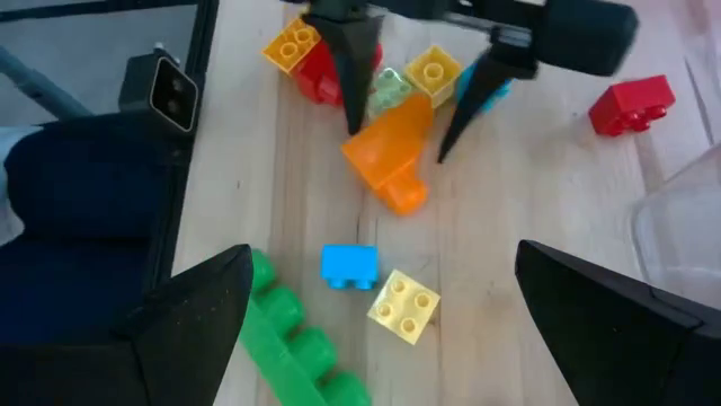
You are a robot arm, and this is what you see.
the blue block at column 349, row 261 len:
3.3 cm.
width of the blue block at column 349, row 261 in scene:
2.1 cm.
the yellow block at column 403, row 305 width, estimated:
3.1 cm.
